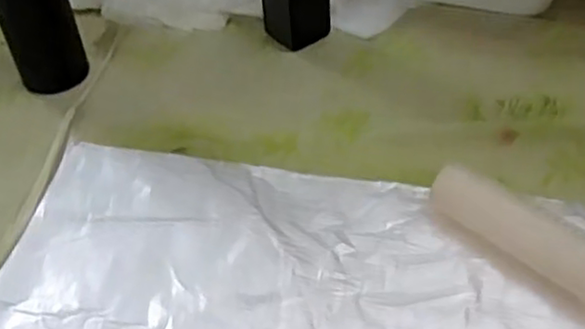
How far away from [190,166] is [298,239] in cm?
11.9

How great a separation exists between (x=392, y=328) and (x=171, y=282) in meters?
0.153

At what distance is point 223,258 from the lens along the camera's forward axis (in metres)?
0.496

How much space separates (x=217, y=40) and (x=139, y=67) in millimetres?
88

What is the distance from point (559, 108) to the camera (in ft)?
2.022

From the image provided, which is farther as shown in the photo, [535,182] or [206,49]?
[206,49]

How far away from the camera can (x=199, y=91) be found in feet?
2.189

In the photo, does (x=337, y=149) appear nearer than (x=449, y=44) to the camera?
Yes

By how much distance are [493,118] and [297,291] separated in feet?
0.849

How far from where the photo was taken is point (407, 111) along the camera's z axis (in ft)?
2.047

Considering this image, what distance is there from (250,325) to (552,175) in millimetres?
276

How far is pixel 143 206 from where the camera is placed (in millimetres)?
544

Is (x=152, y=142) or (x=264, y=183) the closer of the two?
(x=264, y=183)

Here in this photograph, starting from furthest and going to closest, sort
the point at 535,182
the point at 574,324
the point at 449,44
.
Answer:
the point at 449,44 > the point at 535,182 > the point at 574,324

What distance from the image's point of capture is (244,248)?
1.642 ft

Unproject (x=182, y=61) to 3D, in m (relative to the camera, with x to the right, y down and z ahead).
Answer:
(-0.111, -0.104, 0.703)

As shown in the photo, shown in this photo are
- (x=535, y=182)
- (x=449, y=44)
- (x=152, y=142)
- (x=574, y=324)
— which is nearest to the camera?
(x=574, y=324)

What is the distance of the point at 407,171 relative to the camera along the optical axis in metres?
0.565

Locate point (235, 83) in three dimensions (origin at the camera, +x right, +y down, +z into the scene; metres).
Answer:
(-0.054, -0.078, 0.670)

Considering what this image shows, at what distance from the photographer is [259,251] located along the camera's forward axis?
49.7cm

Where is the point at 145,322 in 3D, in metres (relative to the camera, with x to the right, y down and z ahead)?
(-0.096, 0.103, 0.467)

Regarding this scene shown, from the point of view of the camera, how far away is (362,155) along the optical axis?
585 millimetres

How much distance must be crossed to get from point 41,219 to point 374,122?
0.284 metres
